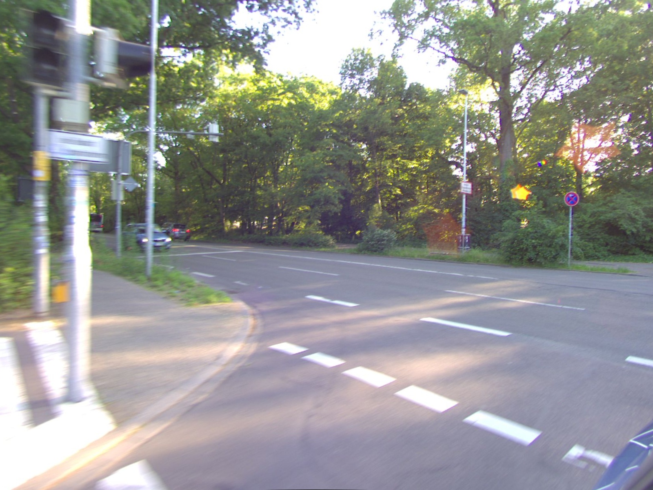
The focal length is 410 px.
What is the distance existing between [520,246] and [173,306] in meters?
16.3

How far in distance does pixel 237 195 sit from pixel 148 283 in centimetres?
2639

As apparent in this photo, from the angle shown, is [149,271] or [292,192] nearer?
[149,271]

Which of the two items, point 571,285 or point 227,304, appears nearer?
point 227,304

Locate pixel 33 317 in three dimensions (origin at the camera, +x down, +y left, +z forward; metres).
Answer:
(1.00, 4.22, 5.76)

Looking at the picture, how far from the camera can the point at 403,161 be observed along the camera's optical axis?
39.7m

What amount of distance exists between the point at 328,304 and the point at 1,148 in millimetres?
18955

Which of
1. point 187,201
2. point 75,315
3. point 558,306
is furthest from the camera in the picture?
point 187,201

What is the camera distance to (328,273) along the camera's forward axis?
12964mm

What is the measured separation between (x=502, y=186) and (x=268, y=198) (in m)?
16.9

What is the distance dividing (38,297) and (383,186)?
32.5 metres

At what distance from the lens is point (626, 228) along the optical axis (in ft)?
75.3

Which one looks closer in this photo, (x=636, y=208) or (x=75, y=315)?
(x=75, y=315)

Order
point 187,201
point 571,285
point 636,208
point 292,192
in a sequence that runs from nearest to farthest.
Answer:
point 571,285 < point 636,208 < point 292,192 < point 187,201

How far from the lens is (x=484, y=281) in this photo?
37.0 ft

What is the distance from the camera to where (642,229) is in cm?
2291

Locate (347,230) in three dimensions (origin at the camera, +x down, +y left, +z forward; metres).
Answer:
(-1.28, -2.01, 38.52)

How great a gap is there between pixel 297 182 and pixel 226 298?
21.7 m

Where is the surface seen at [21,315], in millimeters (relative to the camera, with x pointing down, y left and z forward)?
(1005, 4546, 5959)

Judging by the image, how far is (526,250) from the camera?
18.9 meters

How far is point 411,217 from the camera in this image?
3500 centimetres

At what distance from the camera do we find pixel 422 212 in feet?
104

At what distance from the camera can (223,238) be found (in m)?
38.0
